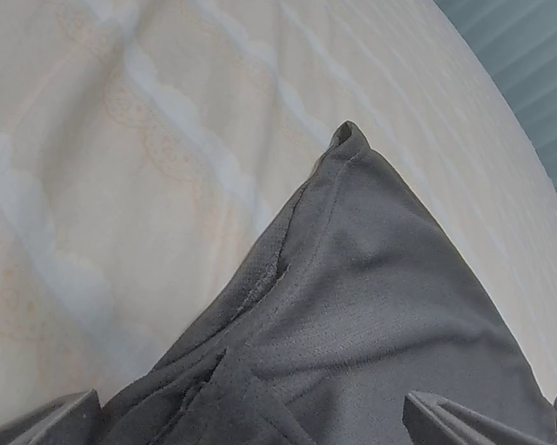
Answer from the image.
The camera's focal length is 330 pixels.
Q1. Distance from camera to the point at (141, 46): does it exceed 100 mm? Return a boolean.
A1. True

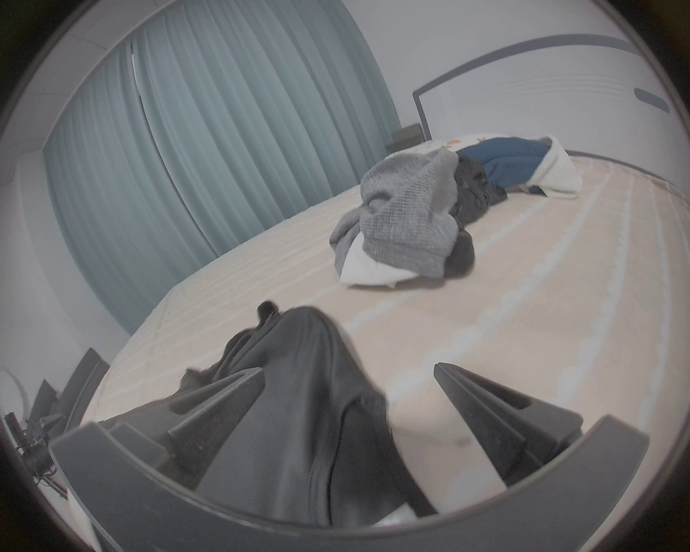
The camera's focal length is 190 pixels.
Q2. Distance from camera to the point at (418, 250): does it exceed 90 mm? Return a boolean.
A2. True

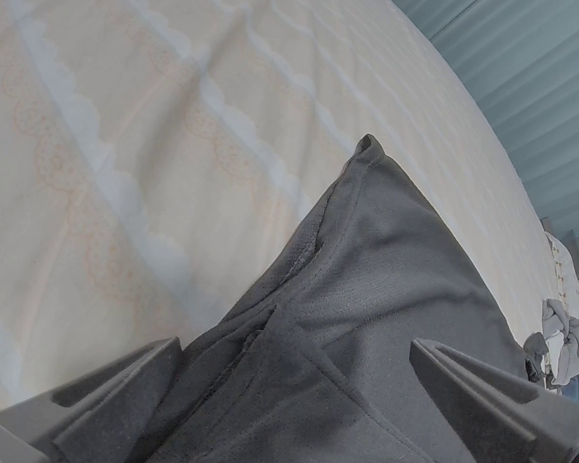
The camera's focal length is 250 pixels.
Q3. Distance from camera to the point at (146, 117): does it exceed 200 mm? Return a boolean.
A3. False

